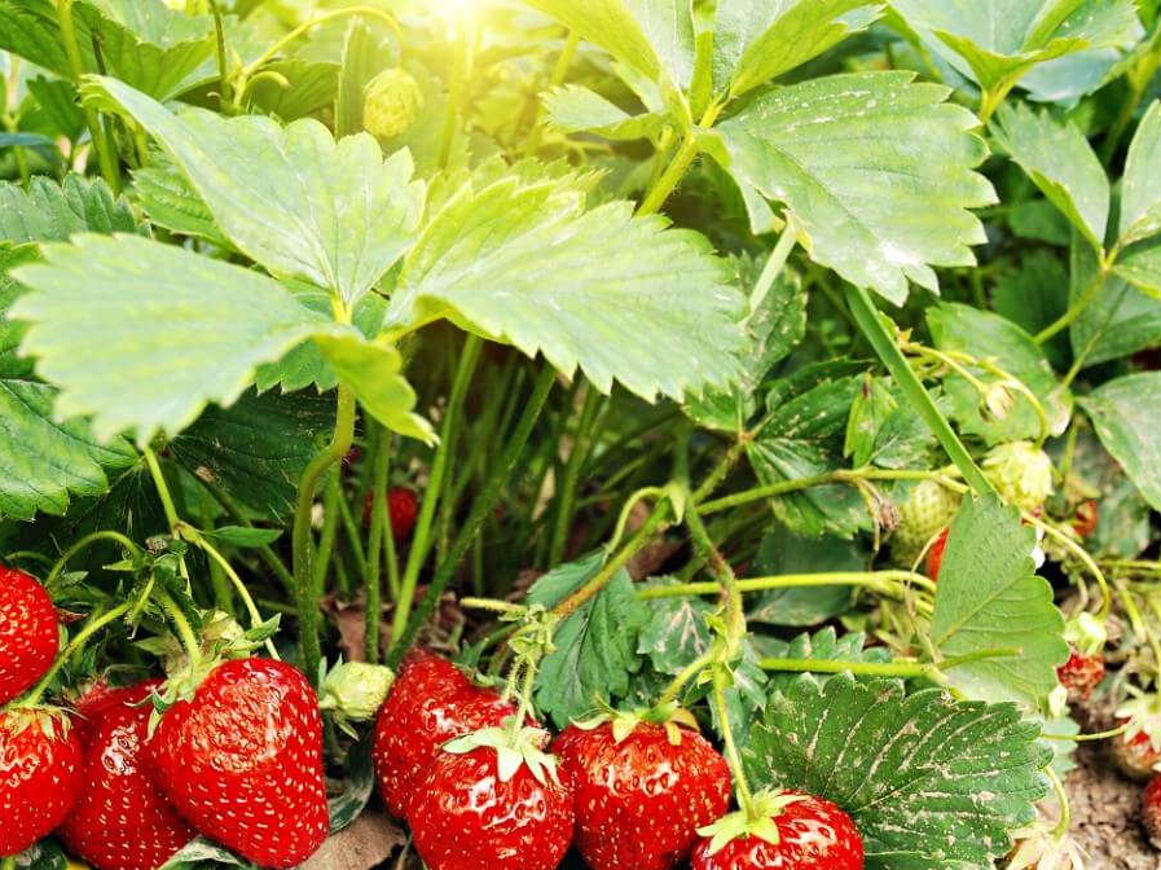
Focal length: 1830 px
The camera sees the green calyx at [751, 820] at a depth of thirty-six centimetres.
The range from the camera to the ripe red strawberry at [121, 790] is thirty-seven centimetres.
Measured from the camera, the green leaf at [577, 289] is thirty-two centimetres away.
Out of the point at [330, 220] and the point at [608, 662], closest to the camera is the point at [330, 220].
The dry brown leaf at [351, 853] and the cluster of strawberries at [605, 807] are six centimetres apart.
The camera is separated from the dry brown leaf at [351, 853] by thirty-nine centimetres.
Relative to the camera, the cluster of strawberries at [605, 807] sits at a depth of thirty-six centimetres.
